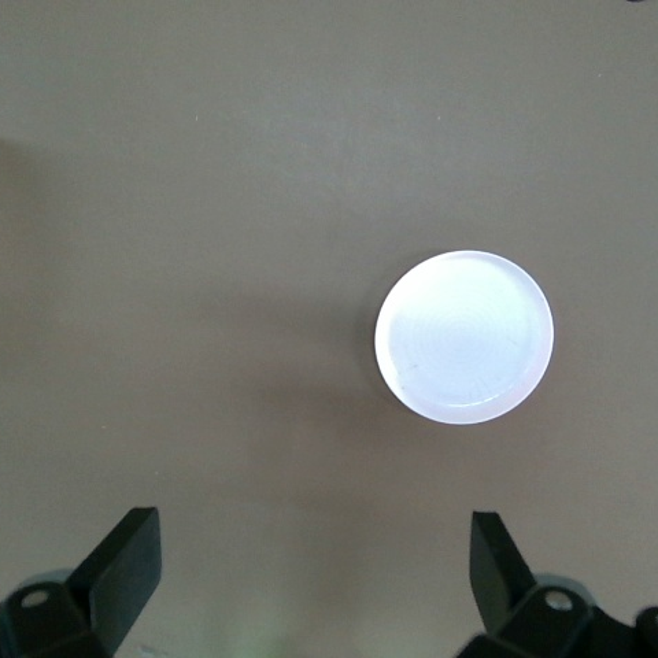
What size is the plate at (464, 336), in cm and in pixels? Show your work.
Physical size: about 18.5 cm
Edge pixels: (374, 337), (553, 337)
Size in the image = 553 - 374 = 179 px
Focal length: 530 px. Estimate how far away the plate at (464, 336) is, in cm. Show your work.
Distance = focal length * physical size / size in the image = 530 * 18.5 / 179 = 54.8 cm
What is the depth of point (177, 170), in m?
0.538
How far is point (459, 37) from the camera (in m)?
0.509
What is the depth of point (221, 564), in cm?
63.1
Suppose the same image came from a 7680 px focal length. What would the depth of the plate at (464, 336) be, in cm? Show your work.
Distance = focal length * physical size / size in the image = 7680 * 18.5 / 179 = 793.7 cm
